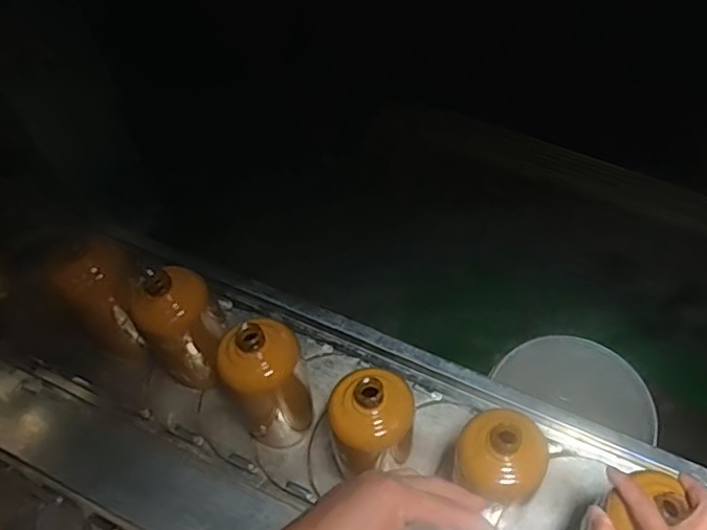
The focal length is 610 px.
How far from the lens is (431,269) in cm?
157.8

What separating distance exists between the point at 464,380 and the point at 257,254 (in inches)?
30.49

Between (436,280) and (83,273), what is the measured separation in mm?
1044

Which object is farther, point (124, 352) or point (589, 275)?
point (589, 275)

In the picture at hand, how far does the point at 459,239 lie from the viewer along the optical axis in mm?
1573

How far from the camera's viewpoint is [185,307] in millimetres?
649

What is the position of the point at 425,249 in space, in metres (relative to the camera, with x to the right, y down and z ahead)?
(0.187, -0.039, 1.563)

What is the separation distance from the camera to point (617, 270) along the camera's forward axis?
1528mm

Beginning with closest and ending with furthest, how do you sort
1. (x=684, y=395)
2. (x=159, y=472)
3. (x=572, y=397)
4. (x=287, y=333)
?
(x=287, y=333)
(x=159, y=472)
(x=572, y=397)
(x=684, y=395)

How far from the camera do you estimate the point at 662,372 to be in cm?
147.7

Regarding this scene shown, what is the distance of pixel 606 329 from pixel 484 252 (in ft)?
1.254

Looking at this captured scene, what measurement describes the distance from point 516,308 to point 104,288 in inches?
45.17

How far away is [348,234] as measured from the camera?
58.75 inches

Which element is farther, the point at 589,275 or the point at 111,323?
the point at 589,275

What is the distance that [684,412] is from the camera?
56.79 inches

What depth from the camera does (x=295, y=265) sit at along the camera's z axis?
4.820 ft

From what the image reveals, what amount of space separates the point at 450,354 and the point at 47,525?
111.4 centimetres

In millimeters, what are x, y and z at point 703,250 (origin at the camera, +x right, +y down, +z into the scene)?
(871, -36, 1432)

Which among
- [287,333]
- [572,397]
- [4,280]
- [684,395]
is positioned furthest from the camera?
[684,395]

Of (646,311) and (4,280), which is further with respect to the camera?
(646,311)

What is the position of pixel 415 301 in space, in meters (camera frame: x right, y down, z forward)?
(0.163, 0.095, 1.587)

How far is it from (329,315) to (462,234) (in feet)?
2.787

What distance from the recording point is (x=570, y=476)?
0.642 metres
